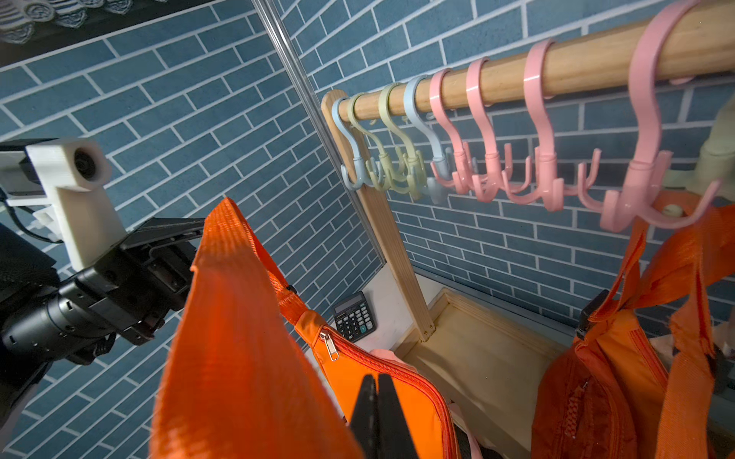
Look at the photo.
1. How far does point <547, 417> sit from point <156, 47>? [metres]
about 0.972 m
2. Would point <156, 47> be more than 0.3 m from the camera in this shot?
yes
3. Now find how far point <662, 165> is from point <369, 379>. [metres]
about 0.222 m
4. Is point <369, 379> nearer the camera than point <409, 281>, or is it the reverse?
point <369, 379>
